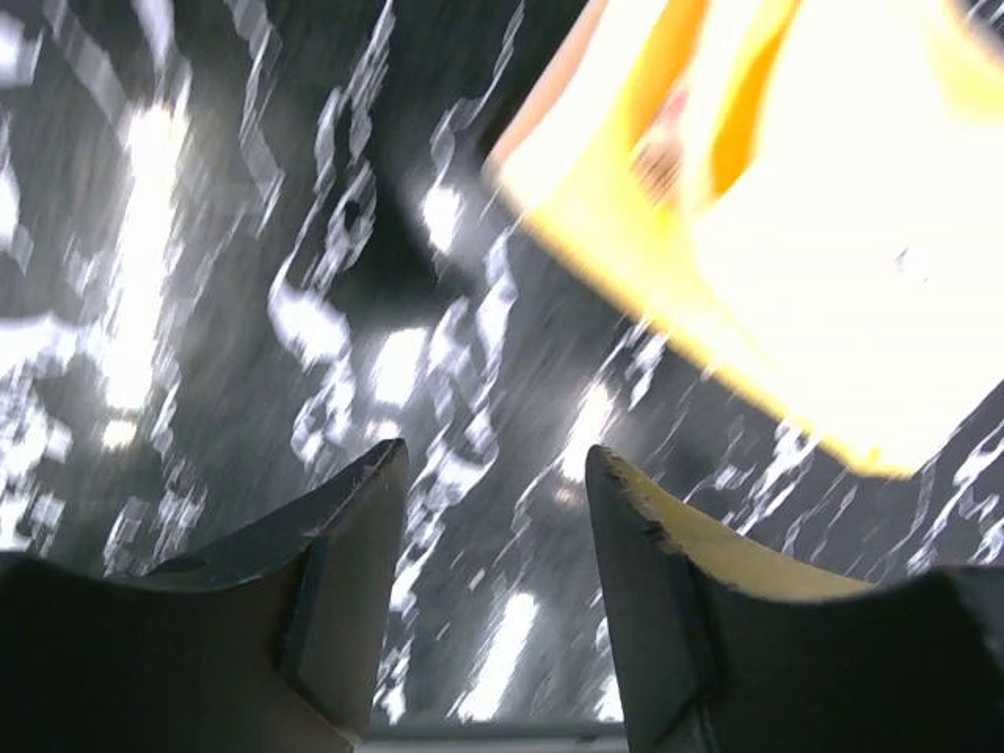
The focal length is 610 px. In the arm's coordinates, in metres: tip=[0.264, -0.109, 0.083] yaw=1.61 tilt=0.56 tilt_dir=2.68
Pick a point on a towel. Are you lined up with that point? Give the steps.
Towel: at (785, 236)
Going straight down, the gripper lands at: (437, 359)
Offset right in the picture ≈ 0.126 m
Offset up in the picture ≈ 0.043 m
Picture right, in the arm's axes = (cos(yaw), sin(yaw)) = (cos(1.61), sin(1.61)) = (-0.039, 0.999)
Picture up, in the arm's axes = (-sin(yaw), cos(yaw)) = (-0.999, -0.039)
Move = offset right · picture right + offset up · picture up = 0.126 · (-0.039, 0.999) + 0.043 · (-0.999, -0.039) = (-0.048, 0.124) m
Target = tip + move = (0.264, -0.109) + (-0.048, 0.124) = (0.216, 0.015) m
Length of the move = √((-0.048)² + 0.124²) = 0.133 m
Lined up (within 0.02 m)? 0.133 ≥ 0.02, so no
